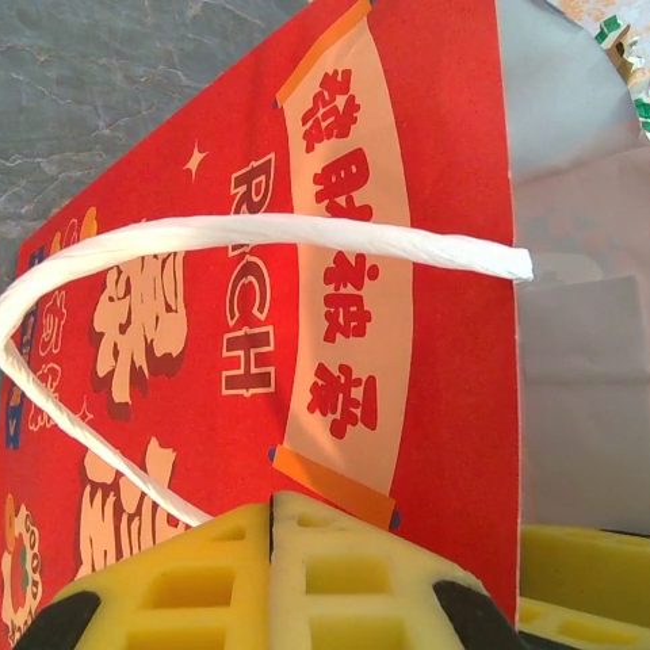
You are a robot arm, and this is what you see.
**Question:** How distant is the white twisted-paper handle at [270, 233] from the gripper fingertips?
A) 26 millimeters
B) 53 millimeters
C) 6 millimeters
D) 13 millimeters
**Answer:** B) 53 millimeters

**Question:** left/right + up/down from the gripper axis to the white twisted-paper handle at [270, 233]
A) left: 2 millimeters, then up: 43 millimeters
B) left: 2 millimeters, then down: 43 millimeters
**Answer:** A) left: 2 millimeters, then up: 43 millimeters

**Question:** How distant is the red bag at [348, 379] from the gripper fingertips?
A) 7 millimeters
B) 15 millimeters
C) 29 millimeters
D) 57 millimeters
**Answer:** C) 29 millimeters

